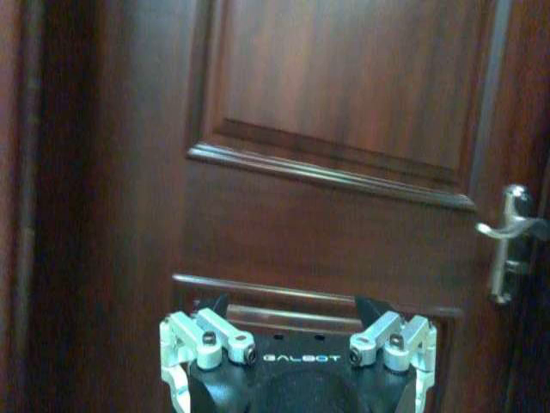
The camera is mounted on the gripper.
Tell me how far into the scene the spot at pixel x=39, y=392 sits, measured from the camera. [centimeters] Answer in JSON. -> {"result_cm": 30.4}
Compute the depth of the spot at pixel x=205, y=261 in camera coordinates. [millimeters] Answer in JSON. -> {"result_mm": 387}
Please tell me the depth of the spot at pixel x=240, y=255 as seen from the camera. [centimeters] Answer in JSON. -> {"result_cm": 39.5}
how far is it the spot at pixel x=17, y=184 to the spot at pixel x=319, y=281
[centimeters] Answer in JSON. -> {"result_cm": 35.8}
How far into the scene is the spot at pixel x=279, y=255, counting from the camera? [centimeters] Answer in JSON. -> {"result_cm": 40.6}
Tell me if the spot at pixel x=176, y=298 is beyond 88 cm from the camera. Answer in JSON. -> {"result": false}
